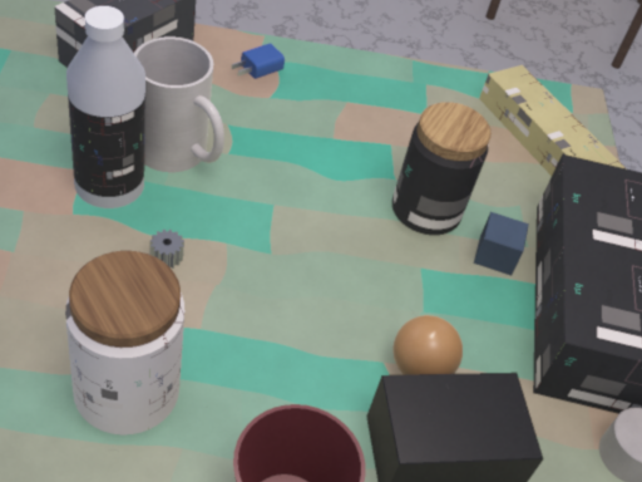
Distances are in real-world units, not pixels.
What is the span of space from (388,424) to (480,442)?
6.7cm

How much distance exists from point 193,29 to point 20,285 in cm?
37.1

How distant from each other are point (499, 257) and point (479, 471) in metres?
0.239

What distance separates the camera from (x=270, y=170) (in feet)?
2.927

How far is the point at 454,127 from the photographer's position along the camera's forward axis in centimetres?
79.8

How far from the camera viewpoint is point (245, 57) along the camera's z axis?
97.7 cm

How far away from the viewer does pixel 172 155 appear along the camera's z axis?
0.852m

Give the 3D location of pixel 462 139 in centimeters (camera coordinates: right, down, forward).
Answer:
(12.3, -8.8, 78.8)

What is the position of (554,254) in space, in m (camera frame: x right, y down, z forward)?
(0.206, 0.011, 0.800)

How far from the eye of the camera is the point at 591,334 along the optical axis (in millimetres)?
718

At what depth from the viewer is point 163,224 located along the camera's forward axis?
32.50 inches

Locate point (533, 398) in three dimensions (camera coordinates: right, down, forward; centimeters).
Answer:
(17.8, 13.2, 76.3)

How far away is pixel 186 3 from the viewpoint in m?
0.947

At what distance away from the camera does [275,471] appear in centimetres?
67.3

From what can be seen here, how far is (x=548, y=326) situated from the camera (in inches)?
30.11
